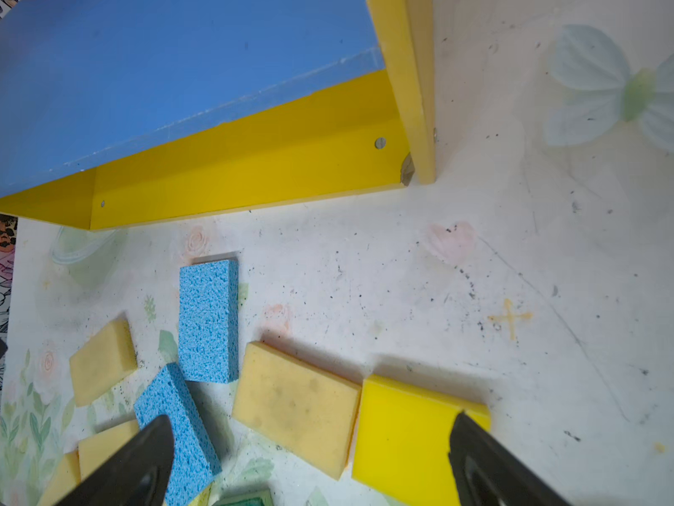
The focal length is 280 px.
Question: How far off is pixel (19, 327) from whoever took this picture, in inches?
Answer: It's roughly 19 in from the lens.

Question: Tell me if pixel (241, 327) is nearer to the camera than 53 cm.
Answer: Yes.

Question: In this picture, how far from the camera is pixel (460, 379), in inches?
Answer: Approximately 8 in.

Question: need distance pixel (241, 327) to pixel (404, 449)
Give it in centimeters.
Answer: Roughly 19 cm in a straight line.

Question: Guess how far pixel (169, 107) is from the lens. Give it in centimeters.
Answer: Maybe 16 cm.

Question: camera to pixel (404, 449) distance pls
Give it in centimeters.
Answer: Depth: 20 cm.

